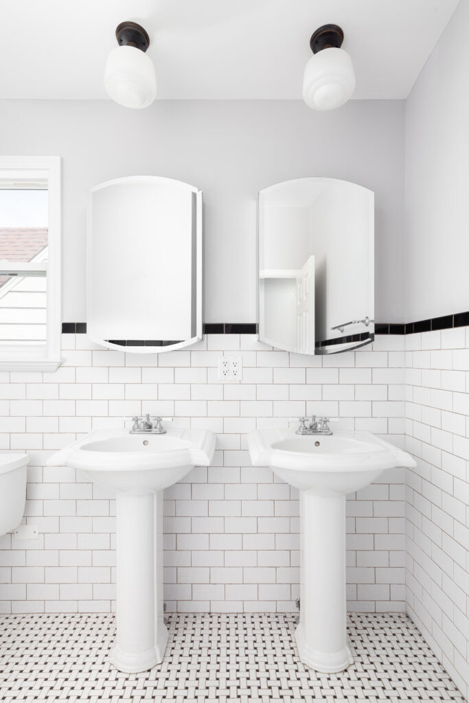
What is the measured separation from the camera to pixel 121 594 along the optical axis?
1.83 meters

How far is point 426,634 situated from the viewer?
1.99 meters

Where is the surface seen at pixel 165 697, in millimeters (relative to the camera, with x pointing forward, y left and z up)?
(1661, 258, -1285)

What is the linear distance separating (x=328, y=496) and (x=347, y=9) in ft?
6.13

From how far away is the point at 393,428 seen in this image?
7.32 ft

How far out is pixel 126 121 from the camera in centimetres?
223

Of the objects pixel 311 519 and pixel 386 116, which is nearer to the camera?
pixel 311 519

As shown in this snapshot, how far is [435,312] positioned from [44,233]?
6.44 ft

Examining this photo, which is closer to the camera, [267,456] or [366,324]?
[267,456]

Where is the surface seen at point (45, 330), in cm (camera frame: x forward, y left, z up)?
(236, 100, 11)

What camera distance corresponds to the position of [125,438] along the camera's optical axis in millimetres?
2055

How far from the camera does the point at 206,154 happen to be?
2.22m

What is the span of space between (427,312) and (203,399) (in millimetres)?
1118

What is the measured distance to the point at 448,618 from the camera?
177cm

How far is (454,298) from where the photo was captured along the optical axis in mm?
1744

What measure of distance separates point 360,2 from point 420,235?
939 millimetres

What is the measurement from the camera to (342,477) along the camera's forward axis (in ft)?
5.49

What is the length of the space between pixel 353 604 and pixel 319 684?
56cm

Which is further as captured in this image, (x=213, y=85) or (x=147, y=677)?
(x=213, y=85)

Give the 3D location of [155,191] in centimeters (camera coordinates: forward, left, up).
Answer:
(215, 38, 77)

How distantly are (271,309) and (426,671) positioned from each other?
164 cm
